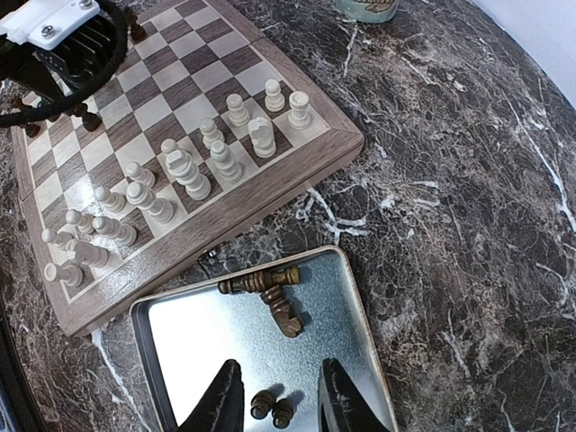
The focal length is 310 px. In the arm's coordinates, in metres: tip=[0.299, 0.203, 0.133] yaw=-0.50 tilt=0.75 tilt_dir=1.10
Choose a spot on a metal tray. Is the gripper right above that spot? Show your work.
Metal tray: at (193, 328)
Where the gripper would land: (286, 339)
Error right in the picture ≈ -0.071 m
Error up in the picture ≈ 0.007 m
Picture right, in the arm's axes = (cos(yaw), sin(yaw)) = (cos(-0.50), sin(-0.50)) = (0.878, -0.479)
Picture up, in the arm's axes = (-sin(yaw), cos(yaw)) = (0.479, 0.878)
Move = error right × picture right + error up × picture up = -0.071 × (0.878, -0.479) + 0.007 × (0.479, 0.878) = (-0.059, 0.040) m
New position = tip + move = (0.299, 0.203) + (-0.059, 0.040) = (0.240, 0.243) m
Length of the move = √((-0.059)² + 0.040²) = 0.071 m
Lined up (within 0.02 m)? 0.071 ≥ 0.02, so no
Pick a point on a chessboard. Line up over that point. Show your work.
Chessboard: at (202, 53)
Where the gripper would land: (286, 339)
Error right in the picture ≈ -0.076 m
Error up in the picture ≈ 0.247 m
Picture right, in the arm's axes = (cos(yaw), sin(yaw)) = (cos(-0.50), sin(-0.50)) = (0.878, -0.479)
Picture up, in the arm's axes = (-sin(yaw), cos(yaw)) = (0.479, 0.878)
Move = error right × picture right + error up × picture up = -0.076 × (0.878, -0.479) + 0.247 × (0.479, 0.878) = (0.052, 0.253) m
New position = tip + move = (0.299, 0.203) + (0.052, 0.253) = (0.351, 0.456) m
Length of the move = √(0.052² + 0.253²) = 0.258 m
Lined up before the move (within 0.02 m)? 0.258 ≥ 0.02, so no
